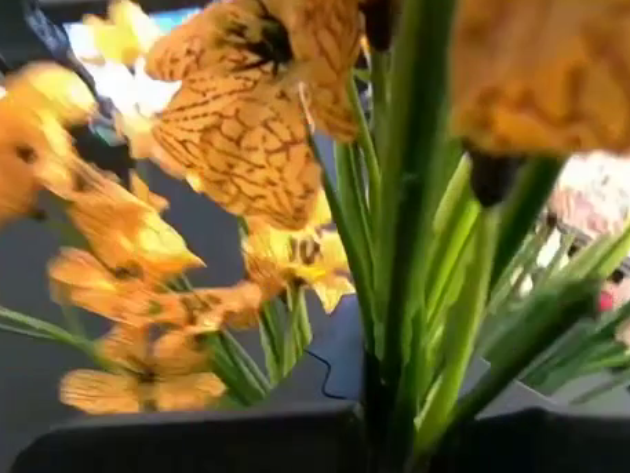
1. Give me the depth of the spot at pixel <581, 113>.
4.7 cm
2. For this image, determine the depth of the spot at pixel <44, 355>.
38.9 cm
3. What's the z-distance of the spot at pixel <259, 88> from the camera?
8.6 cm
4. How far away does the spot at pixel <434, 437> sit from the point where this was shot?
6.5 cm
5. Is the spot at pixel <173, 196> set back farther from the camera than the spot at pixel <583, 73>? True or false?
true
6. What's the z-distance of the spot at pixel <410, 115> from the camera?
6.0 cm
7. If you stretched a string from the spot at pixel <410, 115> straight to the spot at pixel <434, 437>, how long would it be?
4.7 cm
